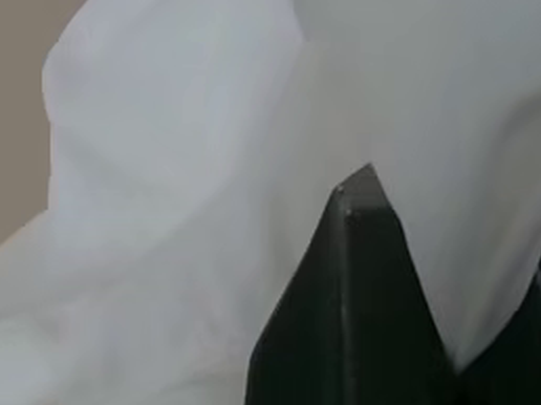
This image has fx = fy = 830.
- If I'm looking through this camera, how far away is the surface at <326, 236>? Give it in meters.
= 0.069
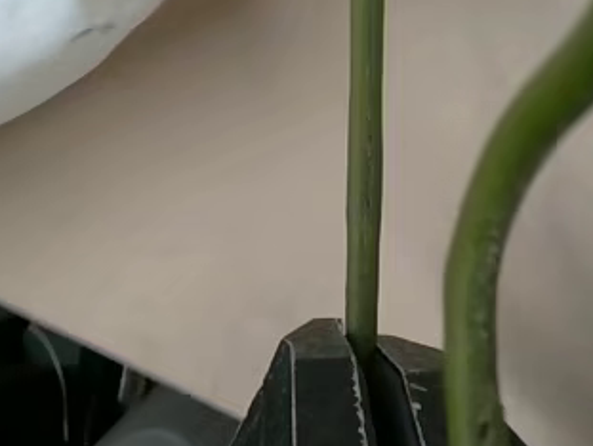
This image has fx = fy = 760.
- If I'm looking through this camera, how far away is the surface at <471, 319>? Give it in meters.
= 0.060
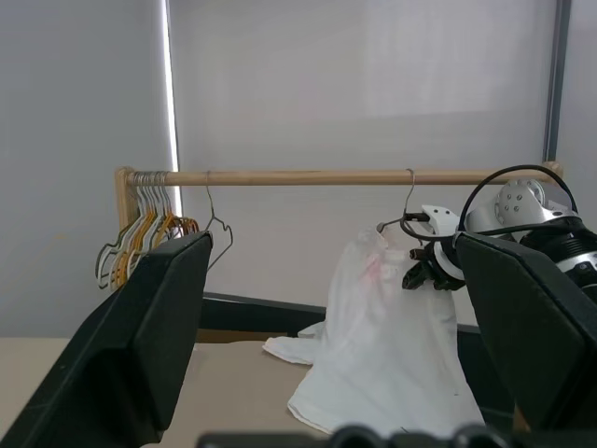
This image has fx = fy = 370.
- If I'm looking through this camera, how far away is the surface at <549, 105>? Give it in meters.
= 1.022
